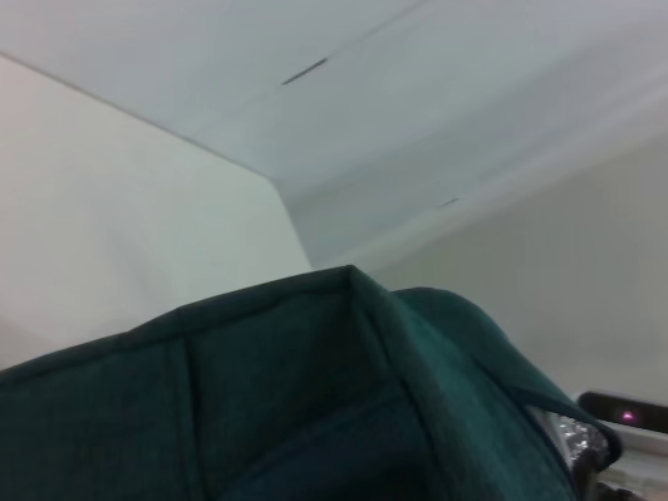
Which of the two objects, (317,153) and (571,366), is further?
(571,366)

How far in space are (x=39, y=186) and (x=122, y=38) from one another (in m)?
0.117

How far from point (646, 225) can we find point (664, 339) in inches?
8.12

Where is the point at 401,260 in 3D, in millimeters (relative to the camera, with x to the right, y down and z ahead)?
(132, 20, 1512)

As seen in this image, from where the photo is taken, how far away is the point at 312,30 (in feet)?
1.887

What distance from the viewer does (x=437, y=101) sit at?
81.8cm

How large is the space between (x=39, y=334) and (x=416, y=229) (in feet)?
3.367

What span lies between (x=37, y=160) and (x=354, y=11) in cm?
25.8

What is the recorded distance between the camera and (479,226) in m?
1.482

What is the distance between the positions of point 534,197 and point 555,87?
550mm

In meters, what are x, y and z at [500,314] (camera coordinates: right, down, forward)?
(0.315, 0.122, 1.461)

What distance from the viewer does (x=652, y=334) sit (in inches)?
54.85

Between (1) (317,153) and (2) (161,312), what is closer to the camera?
(2) (161,312)

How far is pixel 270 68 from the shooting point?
0.605m

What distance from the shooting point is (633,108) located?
1158 millimetres

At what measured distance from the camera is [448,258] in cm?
149.4

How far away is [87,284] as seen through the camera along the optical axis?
441 mm

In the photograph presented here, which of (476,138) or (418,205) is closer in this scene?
(476,138)

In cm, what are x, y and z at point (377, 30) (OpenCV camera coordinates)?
(3.4, -17.4, 61.5)

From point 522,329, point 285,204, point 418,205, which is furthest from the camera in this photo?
point 522,329

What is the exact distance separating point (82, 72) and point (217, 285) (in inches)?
7.61

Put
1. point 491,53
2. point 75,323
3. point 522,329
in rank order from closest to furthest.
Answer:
1. point 75,323
2. point 491,53
3. point 522,329

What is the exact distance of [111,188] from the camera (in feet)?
1.692
